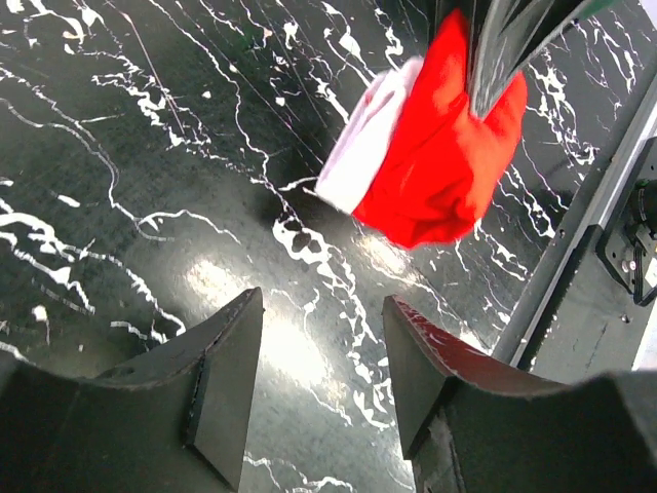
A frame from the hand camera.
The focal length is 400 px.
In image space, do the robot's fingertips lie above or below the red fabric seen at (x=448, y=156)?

below

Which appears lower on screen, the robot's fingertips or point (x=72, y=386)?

point (x=72, y=386)

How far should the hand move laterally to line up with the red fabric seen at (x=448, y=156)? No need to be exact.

2 inches to the right

